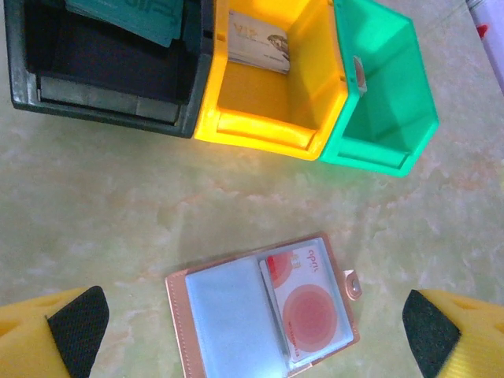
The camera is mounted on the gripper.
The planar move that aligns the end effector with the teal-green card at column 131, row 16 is 11.5 cm left and 7.4 cm up.
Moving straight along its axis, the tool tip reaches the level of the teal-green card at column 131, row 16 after 24.5 cm.
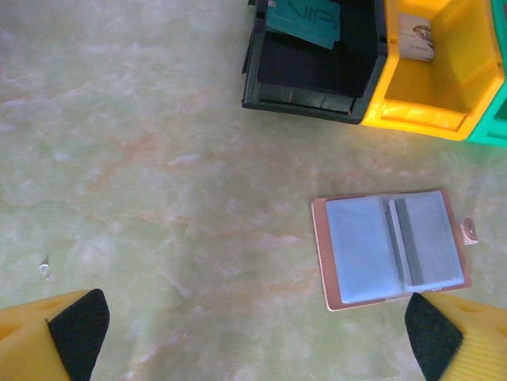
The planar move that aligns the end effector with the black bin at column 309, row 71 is 5.5 cm right and 1.9 cm up.
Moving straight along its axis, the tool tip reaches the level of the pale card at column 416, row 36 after 35.3 cm.
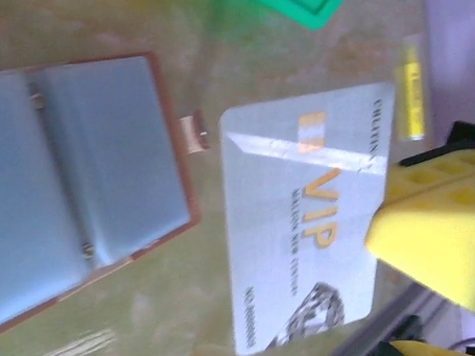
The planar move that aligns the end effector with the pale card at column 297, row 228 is 3.3 cm right and 0.6 cm up.
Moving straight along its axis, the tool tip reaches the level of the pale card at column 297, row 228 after 3.8 cm.
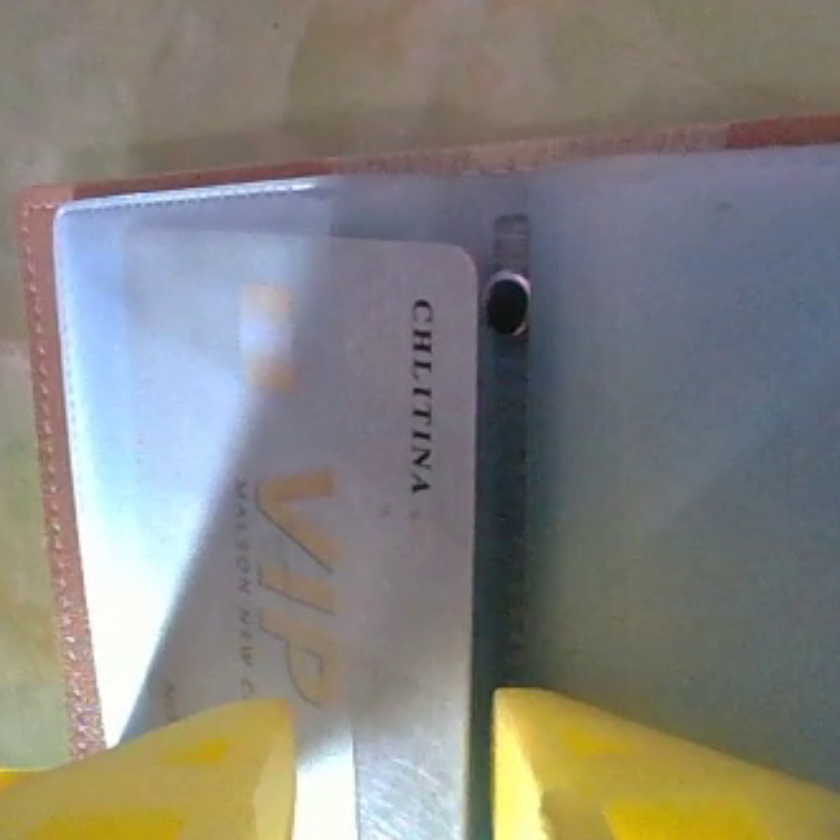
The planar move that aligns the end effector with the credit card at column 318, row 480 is 0.8 cm left and 1.7 cm up.
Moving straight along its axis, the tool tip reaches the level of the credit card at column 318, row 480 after 2.0 cm.
